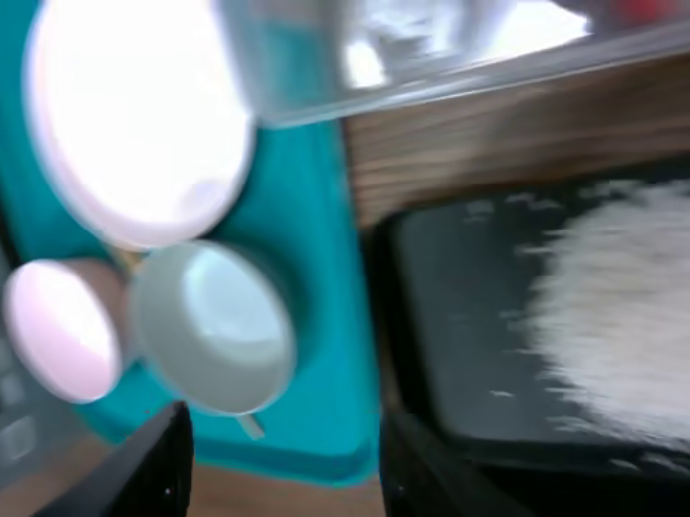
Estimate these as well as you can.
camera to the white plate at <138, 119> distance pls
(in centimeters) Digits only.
31.9
